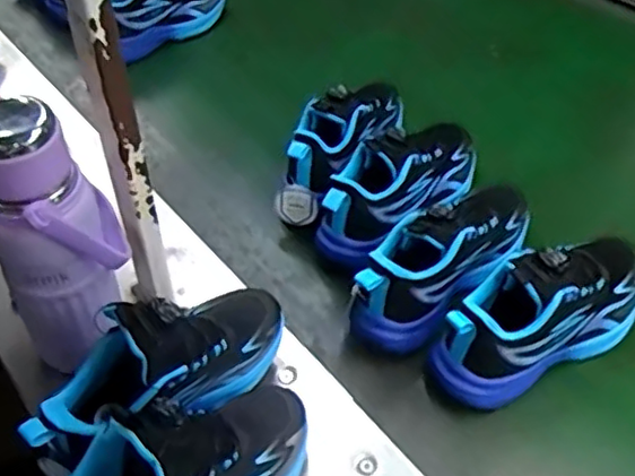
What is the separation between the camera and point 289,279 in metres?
0.754

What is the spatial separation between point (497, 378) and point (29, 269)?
1.317ft

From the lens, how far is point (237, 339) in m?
0.593

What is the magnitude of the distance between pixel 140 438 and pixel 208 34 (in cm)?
80.8

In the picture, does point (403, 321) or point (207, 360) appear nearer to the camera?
point (207, 360)

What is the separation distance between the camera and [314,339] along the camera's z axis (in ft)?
2.286

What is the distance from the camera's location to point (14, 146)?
18.22 inches

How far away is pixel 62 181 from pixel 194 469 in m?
0.228

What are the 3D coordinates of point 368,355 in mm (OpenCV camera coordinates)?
(48, 112, 682)

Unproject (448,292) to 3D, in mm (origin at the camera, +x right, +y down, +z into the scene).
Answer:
(119, 50, 670)

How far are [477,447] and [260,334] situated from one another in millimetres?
210

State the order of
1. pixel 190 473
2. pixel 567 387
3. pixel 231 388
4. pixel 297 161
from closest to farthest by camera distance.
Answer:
pixel 190 473 → pixel 231 388 → pixel 567 387 → pixel 297 161

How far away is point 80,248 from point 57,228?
3.2 centimetres

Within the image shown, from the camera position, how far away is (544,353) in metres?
0.628

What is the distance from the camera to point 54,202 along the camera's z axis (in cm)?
50.3

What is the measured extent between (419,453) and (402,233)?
0.197 meters

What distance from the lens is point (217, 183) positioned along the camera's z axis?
0.898 meters

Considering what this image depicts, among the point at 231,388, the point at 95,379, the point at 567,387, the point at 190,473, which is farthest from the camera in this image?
the point at 567,387

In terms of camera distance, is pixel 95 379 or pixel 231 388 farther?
pixel 231 388

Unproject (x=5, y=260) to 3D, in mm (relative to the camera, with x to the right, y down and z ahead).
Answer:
(-248, 18, 540)

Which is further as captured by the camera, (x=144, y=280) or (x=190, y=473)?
(x=144, y=280)

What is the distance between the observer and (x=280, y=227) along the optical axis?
82.3 centimetres

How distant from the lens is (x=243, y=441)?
0.528 meters
